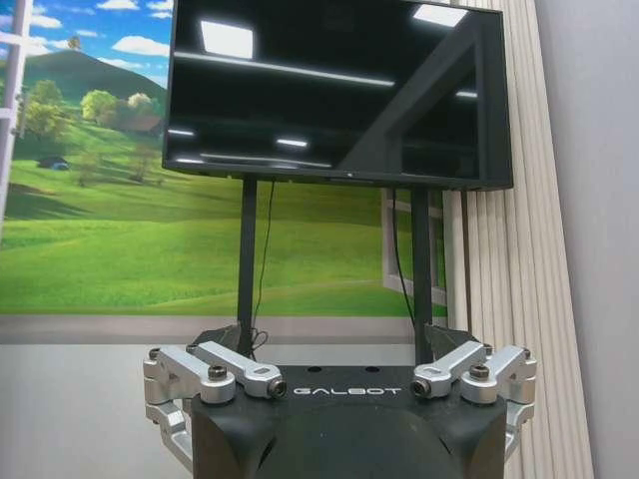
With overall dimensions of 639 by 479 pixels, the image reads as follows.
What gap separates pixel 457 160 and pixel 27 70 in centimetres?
136.8

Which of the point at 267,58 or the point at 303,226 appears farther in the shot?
the point at 303,226

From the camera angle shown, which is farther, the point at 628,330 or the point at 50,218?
the point at 50,218

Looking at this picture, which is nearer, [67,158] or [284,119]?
[284,119]

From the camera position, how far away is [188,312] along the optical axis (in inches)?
46.45

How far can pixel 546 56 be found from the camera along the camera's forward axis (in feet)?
4.338

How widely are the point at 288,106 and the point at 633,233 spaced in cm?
96.7

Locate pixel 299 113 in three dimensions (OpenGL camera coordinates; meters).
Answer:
(-0.036, 0.342, -1.039)

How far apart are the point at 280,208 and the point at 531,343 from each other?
2.790 feet

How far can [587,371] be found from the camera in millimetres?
1132

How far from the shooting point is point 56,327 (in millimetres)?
1136

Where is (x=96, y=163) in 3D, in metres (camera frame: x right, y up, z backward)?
(-0.678, 0.246, -1.219)

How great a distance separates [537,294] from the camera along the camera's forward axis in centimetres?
115.3

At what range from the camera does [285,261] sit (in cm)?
123.2

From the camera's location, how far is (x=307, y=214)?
49.68 inches

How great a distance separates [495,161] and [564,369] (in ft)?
2.101

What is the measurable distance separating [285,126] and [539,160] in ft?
2.678

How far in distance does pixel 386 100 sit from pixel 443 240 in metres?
0.497

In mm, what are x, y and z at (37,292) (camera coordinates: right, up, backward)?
(-811, -152, -1144)

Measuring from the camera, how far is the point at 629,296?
1.016 m

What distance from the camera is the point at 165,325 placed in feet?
3.831
